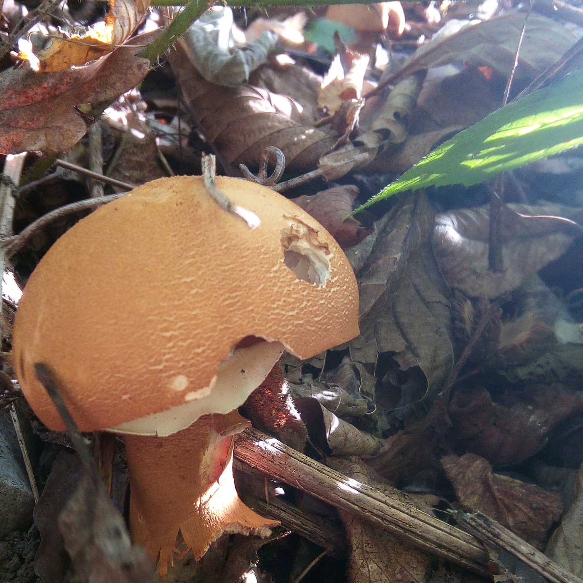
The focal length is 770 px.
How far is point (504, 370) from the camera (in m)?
0.203
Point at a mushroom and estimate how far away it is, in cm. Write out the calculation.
Location: (182, 335)
Edges: (133, 539), (230, 180)
Size in the image = √((230 − 133)² + (539 − 180)²) = 372 px
True size ≈ 6.4 cm
Depth = focal length × true size ÷ size in the image = 770 × 6.4 ÷ 372 = 13.2 cm
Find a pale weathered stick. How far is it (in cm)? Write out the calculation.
Location: (361, 500)
Edges: (237, 440), (488, 560)
Size in the image = √((488 − 237)² + (560 − 440)²) = 278 px
True size ≈ 6.3 cm
Depth = focal length × true size ÷ size in the image = 770 × 6.3 ÷ 278 = 17.4 cm
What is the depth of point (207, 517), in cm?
16.0
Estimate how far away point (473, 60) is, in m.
0.227
